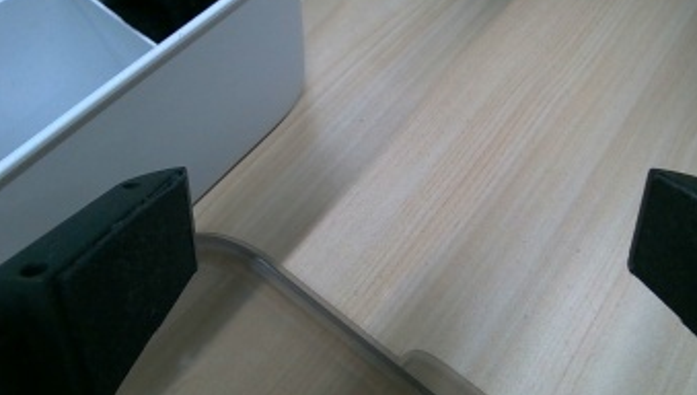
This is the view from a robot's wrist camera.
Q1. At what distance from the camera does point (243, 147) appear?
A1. 184 mm.

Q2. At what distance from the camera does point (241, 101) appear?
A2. 161 mm.

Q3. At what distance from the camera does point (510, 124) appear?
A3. 194 mm.

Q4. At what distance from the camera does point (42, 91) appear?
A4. 182 mm.

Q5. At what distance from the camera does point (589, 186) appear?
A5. 180 mm.

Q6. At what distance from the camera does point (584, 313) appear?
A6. 159 mm.

